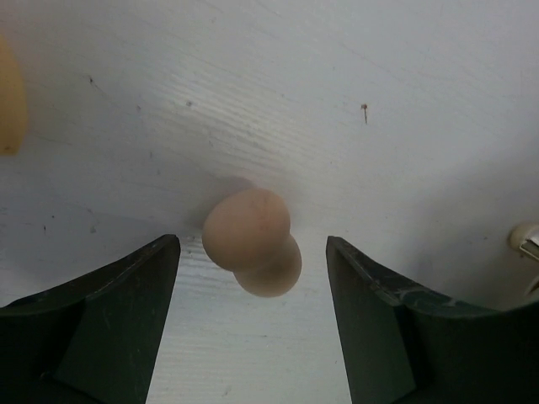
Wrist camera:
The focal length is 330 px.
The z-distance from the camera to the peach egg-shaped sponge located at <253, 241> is 13 cm.
